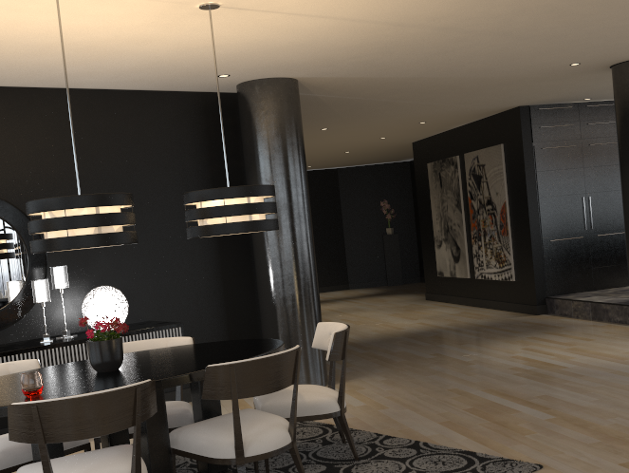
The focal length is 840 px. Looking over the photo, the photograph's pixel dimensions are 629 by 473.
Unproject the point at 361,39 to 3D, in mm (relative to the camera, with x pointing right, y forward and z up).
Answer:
(346, 6147, 1427)

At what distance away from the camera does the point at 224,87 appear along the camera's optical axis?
7554 millimetres

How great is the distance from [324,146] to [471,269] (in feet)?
10.3

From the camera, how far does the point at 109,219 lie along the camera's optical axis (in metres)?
4.17

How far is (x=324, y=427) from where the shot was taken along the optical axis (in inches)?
229

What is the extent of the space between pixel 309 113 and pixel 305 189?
2478mm

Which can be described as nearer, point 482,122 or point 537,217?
point 537,217

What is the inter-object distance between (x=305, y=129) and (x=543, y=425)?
663 centimetres

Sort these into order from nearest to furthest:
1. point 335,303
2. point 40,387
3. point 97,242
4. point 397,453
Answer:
1. point 40,387
2. point 97,242
3. point 397,453
4. point 335,303

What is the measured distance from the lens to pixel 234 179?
7.78 metres

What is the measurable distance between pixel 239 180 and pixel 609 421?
400cm

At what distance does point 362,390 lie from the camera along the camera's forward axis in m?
7.06

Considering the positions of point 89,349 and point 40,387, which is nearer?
point 40,387

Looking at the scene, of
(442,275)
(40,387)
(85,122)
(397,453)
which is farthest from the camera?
(442,275)

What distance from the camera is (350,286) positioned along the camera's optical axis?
18808 millimetres

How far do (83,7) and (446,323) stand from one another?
24.3ft

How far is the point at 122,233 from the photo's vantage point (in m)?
4.22

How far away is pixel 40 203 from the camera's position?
4.13m

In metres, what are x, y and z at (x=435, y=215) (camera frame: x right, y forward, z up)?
(1.99, 13.70, 0.35)

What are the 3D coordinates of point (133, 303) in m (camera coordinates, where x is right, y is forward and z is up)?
(-1.53, 7.10, -0.57)

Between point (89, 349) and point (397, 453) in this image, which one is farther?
point (397, 453)

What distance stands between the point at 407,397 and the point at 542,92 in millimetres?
4811

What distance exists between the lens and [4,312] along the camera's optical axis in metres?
6.42
